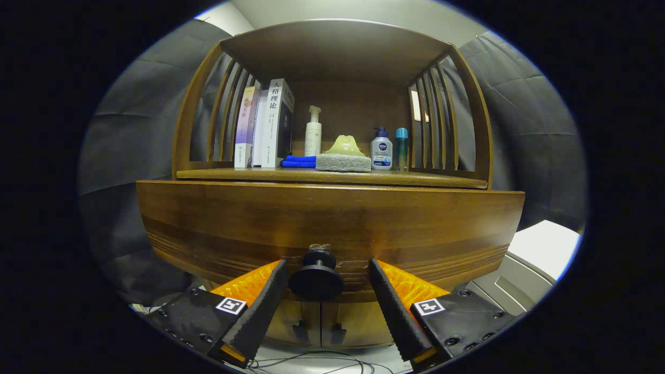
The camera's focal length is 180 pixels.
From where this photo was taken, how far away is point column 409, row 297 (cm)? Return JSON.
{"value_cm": 7.8}
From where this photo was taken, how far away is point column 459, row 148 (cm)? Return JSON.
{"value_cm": 30.2}
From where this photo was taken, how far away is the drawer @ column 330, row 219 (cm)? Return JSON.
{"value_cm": 13.8}
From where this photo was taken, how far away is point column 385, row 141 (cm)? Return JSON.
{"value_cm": 46.2}
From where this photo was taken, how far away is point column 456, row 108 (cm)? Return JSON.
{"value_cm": 29.0}
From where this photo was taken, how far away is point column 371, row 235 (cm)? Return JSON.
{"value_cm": 14.0}
